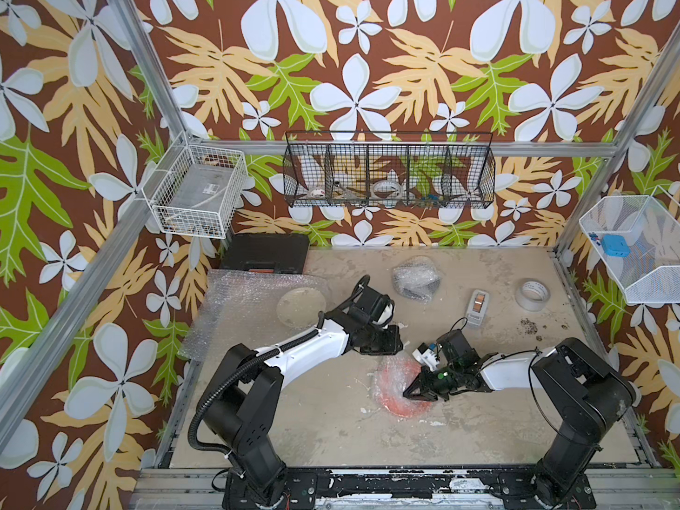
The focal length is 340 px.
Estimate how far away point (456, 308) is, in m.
1.069
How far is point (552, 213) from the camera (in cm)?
115.3
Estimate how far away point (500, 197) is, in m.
1.104
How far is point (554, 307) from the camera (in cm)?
108.6
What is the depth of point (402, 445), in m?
0.820
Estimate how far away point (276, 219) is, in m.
1.169
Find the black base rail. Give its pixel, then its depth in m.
(376, 488), 0.765 m
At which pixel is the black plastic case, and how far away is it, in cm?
(275, 252), 121.0 cm
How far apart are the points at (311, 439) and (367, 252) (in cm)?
63.9
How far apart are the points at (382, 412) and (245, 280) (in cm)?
59.1
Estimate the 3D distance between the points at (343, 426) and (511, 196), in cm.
85.7
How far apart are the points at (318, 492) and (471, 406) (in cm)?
42.0
